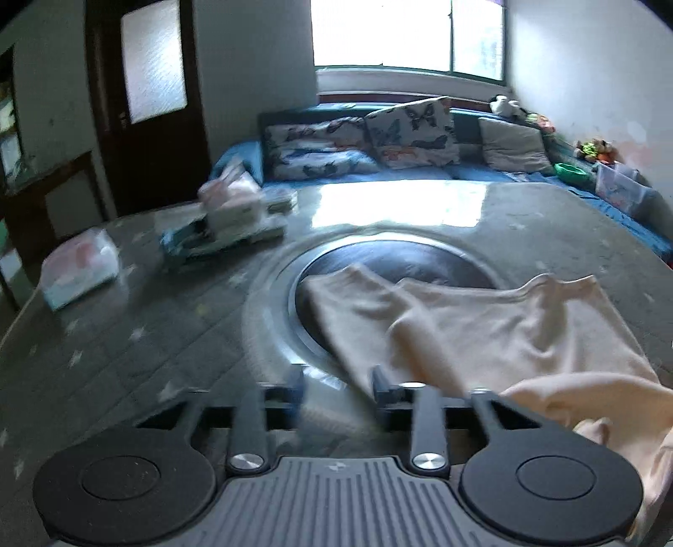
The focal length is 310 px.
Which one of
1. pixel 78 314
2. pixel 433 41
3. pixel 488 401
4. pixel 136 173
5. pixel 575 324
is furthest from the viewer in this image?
pixel 433 41

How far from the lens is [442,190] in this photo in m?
0.56

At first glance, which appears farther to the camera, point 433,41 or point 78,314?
point 433,41

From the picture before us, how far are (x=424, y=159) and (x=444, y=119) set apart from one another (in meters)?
0.36

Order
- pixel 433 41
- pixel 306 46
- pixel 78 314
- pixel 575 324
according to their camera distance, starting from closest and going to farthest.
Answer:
pixel 575 324
pixel 78 314
pixel 306 46
pixel 433 41

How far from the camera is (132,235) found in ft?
1.51

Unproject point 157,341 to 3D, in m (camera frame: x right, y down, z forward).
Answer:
(-0.179, 0.044, 0.269)

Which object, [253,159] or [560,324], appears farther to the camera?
[253,159]

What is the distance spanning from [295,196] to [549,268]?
43.0 centimetres

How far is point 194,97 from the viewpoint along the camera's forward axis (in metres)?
1.65

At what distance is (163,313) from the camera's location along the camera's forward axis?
30.1 cm

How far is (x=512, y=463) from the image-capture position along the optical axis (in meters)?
0.05

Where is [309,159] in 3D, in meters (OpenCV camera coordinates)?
(-0.161, -0.757, 1.612)

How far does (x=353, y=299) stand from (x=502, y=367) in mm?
155

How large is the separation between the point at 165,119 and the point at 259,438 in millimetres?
2480

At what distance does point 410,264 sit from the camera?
365 mm

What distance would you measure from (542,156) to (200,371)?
2.58m

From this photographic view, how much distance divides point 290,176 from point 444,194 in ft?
4.00

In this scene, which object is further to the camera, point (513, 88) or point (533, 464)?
point (513, 88)

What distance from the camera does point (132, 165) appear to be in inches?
73.12

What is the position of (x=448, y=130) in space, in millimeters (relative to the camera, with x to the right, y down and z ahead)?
(735, -1116, 1794)

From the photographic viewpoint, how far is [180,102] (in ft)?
5.93

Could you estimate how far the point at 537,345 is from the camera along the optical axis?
243 mm
